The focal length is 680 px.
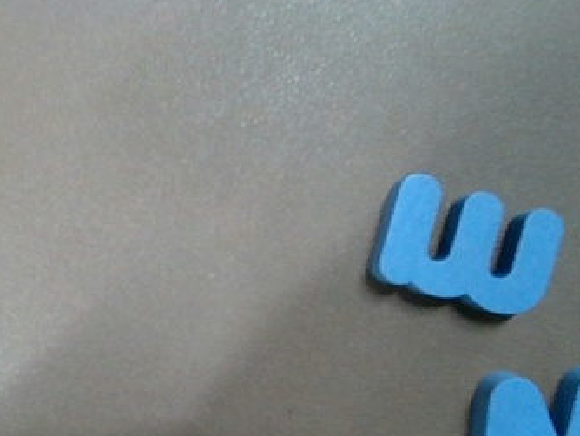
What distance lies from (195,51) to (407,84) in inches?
1.88

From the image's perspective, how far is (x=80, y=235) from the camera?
146mm

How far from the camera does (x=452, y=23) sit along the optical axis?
162mm

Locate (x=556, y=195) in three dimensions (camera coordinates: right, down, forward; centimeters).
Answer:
(5.9, -0.4, 16.2)

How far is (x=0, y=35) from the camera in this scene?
5.77 inches

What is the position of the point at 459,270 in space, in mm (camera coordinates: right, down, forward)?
(36, 12, 150)

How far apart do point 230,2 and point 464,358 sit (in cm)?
9.5

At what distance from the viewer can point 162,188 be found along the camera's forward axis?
0.149 metres

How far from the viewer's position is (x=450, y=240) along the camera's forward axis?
0.498ft

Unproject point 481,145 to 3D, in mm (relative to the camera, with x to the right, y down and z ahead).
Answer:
(42, -16, 161)

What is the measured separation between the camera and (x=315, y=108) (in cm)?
15.6

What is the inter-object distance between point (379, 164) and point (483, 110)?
2.6cm

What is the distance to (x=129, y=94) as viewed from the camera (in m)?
0.150

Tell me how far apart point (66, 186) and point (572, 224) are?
0.114 meters

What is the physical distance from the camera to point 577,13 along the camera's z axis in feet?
0.546

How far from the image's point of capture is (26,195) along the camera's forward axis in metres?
0.145

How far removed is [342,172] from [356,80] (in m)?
0.021

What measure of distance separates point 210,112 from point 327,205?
3.3 centimetres
